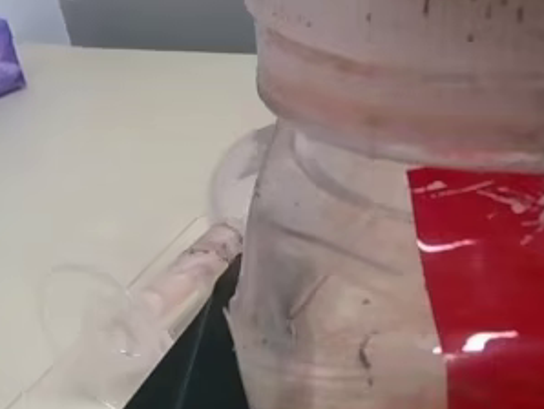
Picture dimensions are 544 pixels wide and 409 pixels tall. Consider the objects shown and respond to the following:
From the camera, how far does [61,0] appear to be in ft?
2.84

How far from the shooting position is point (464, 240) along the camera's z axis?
0.06 metres

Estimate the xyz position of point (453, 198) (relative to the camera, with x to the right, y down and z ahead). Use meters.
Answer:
(0.015, 0.000, 0.057)

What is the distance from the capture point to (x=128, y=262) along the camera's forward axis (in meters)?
0.39

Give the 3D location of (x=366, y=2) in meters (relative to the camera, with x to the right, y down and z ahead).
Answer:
(0.007, -0.015, 0.054)

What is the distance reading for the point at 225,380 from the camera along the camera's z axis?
6.6cm

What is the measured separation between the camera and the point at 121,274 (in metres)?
0.38

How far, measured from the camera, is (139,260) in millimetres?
393

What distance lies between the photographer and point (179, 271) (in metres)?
0.32

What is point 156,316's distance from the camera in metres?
0.33

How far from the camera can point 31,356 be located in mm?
335

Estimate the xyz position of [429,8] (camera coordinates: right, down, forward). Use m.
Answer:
(0.012, -0.015, 0.053)
